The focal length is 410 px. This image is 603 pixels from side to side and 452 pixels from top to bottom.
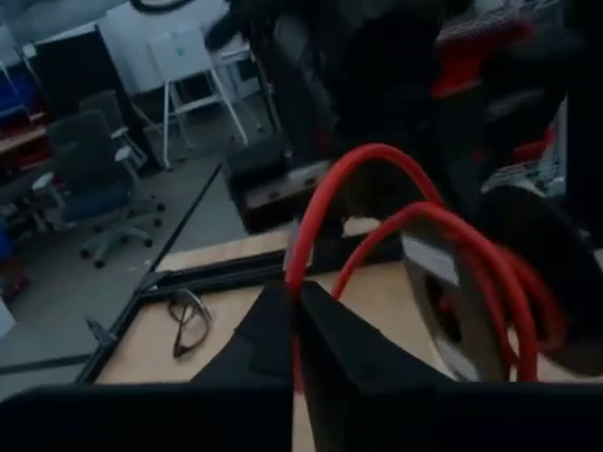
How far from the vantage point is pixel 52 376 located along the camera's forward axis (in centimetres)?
184.5

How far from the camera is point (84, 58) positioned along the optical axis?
12.526ft

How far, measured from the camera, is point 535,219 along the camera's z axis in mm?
140

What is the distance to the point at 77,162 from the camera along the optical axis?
296.9 cm

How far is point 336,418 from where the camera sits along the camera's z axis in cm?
7.4

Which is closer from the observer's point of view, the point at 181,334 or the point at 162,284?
the point at 181,334

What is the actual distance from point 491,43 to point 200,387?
2.21 meters

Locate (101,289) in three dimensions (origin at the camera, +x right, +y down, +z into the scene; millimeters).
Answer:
(-1291, 409, 2507)

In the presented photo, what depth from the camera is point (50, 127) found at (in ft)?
9.69

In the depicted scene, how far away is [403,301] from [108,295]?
7.571 feet

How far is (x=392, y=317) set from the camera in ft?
1.76

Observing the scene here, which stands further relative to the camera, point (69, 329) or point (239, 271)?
point (69, 329)

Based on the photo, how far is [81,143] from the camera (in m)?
2.94

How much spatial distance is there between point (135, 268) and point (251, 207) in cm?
271.6

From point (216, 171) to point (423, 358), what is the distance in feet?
12.85

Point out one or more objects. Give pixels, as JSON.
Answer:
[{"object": "red wire", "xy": [413, 171]}]

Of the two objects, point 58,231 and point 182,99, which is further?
point 182,99

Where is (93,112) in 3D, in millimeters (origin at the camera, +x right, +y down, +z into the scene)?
(-1542, -844, 2885)
